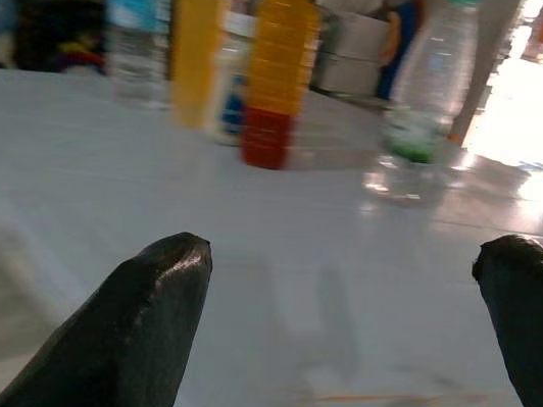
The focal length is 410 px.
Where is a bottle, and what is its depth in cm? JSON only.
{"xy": [431, 84], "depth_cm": 37.1}
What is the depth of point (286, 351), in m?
0.20
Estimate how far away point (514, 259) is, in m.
0.09
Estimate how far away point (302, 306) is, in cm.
23.1
